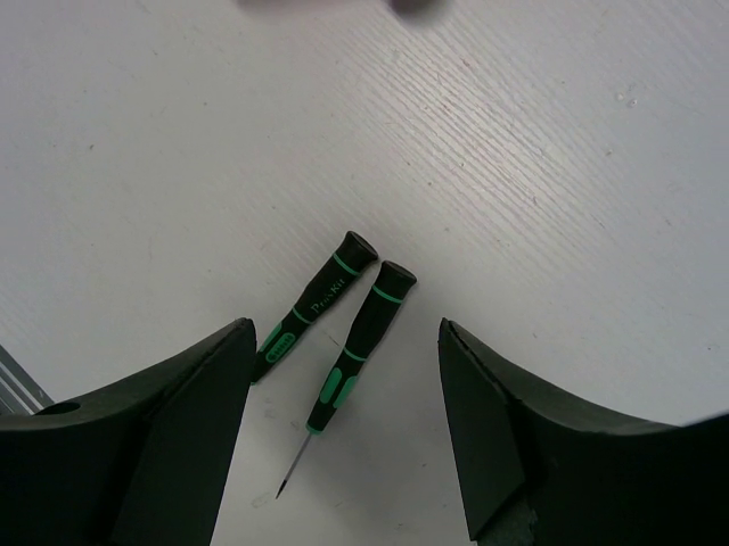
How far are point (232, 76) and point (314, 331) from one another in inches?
5.36

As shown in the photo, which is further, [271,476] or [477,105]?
[271,476]

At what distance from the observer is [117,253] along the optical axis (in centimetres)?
24.7

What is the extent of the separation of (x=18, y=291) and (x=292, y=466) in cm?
19.2

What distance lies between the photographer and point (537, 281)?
21.1cm

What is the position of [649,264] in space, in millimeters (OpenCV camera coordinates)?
(130, -7, 201)

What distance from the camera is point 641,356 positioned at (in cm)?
20.6

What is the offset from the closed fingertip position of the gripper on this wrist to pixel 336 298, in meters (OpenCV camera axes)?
(-0.008, -0.007, 0.071)

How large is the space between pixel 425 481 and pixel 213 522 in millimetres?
147

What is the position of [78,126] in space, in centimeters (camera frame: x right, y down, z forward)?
(-15.8, -8.4, 24.3)

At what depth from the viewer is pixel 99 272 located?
251mm

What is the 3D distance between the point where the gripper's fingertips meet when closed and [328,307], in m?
0.080

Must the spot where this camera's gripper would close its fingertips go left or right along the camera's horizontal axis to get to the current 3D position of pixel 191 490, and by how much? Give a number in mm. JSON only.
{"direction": "left", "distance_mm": 31}

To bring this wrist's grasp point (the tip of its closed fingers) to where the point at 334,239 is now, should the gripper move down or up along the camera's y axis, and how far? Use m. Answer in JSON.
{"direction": "up", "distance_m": 0.037}

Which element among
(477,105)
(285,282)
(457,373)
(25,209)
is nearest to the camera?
(457,373)

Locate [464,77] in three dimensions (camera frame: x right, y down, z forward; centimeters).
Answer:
(4.6, -9.4, 20.5)

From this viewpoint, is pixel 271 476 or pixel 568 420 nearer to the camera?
pixel 568 420

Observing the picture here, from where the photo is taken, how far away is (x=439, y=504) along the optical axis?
0.232 m

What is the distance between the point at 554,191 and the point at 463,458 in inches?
5.51

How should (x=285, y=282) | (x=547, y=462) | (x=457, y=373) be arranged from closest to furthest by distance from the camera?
(x=547, y=462), (x=457, y=373), (x=285, y=282)

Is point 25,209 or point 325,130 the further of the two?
point 25,209

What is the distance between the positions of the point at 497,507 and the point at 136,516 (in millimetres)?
64

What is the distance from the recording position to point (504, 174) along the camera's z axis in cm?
20.8

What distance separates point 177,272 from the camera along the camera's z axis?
24.3cm

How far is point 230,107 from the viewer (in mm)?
226

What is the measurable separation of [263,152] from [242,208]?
0.031 meters

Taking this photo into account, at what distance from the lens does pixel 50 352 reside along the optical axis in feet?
0.863
